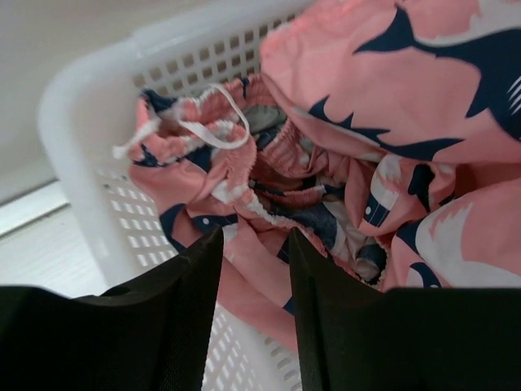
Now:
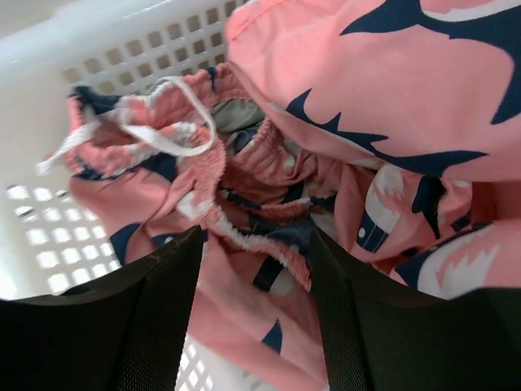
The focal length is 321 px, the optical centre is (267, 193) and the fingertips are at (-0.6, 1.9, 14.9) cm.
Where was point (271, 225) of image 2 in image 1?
[289, 211]
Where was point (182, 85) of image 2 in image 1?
[224, 91]
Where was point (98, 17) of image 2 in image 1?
[163, 36]
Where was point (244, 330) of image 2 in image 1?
[269, 297]
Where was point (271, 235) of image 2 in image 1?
[291, 217]
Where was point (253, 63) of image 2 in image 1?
[282, 75]
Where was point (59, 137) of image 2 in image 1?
[129, 128]
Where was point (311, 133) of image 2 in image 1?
[326, 132]
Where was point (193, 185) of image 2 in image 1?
[226, 174]
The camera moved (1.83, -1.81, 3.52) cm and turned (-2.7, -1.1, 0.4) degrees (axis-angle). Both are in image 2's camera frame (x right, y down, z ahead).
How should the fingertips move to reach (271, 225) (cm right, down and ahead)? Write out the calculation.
Same point in image 1: (289, 211)
Lens distortion: small
With the camera's turn undone = (289, 211) rotated by (2.7, 1.1, -0.4) degrees = (295, 196)
Parallax in y = 196 - 225 = -29 px
Pixels from centre = 196 - 193 = 3 px
Depth = (focal length * move down - pixels from centre * move ahead) / parallax = (321 * (-1.81) - 3 * 3.52) / (-29) = (-581.01 - 10.56) / (-29) = -591.57 / (-29) = 20.4 cm
Right of the camera = (x - centre x) * depth / focal length = (271 - 267) * 20.4 / 321 = 0.3 cm
Down from the camera = (y - centre y) * depth / focal length = (225 - 193) * 20.4 / 321 = 2.0 cm
Offset = (right, down, depth) - fingertips = (0.3, 2.0, 20.4) - (-0.6, 1.9, 14.9) = (0.9, 0.1, 5.5) cm
Would closing now pinch that exact spot? no
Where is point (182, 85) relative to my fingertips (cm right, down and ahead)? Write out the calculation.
Same point in image 1: (224, 91)
Lens distortion: small
With the camera's turn undone = (224, 91) rotated by (2.7, 1.1, -0.4) degrees = (229, 75)
Parallax in x = 229 - 182 = 47 px
Pixels from centre = 229 - 267 = -38 px
Depth = (focal length * move right - pixels from centre * move ahead) / parallax = (321 * 1.83 - (-38) * 3.52) / 47 = (587.43 - (-133.76)) / 47 = 721.19 / 47 = 15.3 cm
Right of the camera = (x - centre x) * depth / focal length = (182 - 267) * 15.3 / 321 = -4.1 cm
Down from the camera = (y - centre y) * depth / focal length = (85 - 193) * 15.3 / 321 = -5.1 cm
Offset = (right, down, depth) - fingertips = (-4.1, -5.1, 15.3) - (-0.6, 1.9, 14.9) = (-3.5, -7.0, 0.4) cm
Would closing now pinch that exact spot? no
